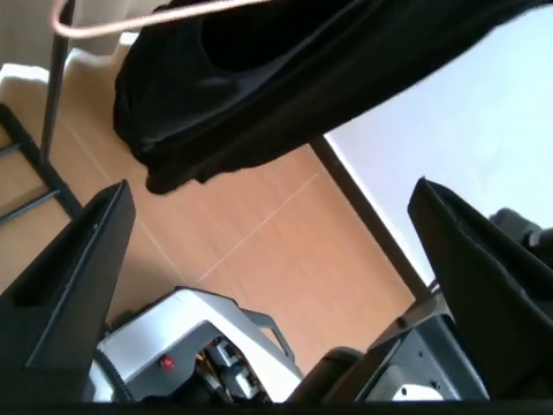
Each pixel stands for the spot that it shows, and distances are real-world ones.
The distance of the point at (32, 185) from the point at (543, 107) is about 1.5 metres.
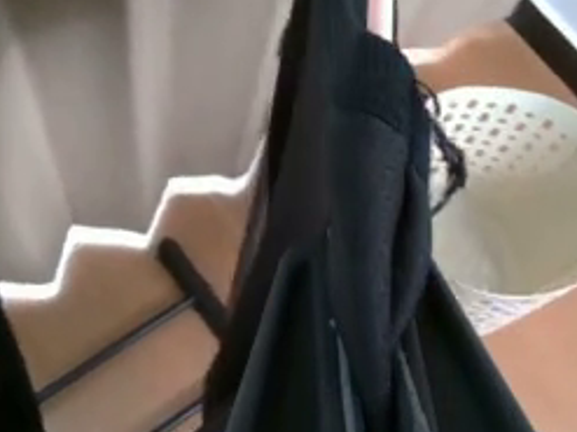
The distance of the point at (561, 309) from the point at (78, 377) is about 0.9 metres.
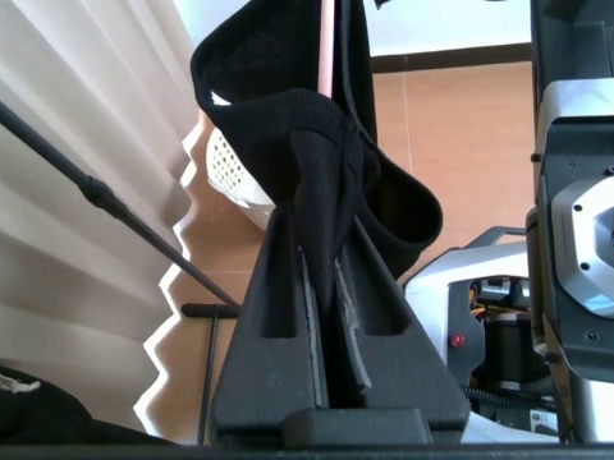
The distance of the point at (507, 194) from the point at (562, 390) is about 1.1 metres.
